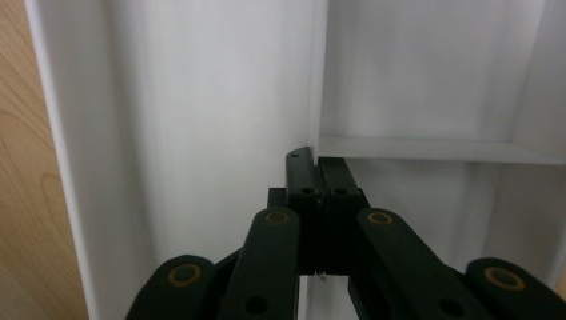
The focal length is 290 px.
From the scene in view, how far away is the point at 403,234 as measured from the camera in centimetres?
6.6

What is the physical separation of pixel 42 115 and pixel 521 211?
19.8cm

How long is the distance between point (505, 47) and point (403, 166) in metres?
0.057

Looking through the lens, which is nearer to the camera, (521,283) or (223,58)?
(521,283)

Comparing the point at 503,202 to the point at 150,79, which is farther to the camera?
the point at 503,202

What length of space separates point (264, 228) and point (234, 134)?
0.059m

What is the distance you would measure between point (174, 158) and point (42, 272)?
0.086 metres

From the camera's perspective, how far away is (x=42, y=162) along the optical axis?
11.9 centimetres

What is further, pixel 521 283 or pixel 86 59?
pixel 86 59

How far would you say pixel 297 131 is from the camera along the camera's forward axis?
0.119m

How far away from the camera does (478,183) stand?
13.2cm

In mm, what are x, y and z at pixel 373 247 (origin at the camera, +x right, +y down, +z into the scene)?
(20, 19, 63)

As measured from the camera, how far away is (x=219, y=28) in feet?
0.328

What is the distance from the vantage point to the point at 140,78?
109mm

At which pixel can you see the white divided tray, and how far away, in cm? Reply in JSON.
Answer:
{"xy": [200, 100], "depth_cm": 11.3}

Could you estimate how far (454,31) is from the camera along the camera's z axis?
0.357ft

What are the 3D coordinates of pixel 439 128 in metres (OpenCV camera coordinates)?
(0.066, -0.013, 0.122)

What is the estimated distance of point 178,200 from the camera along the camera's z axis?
13.5cm
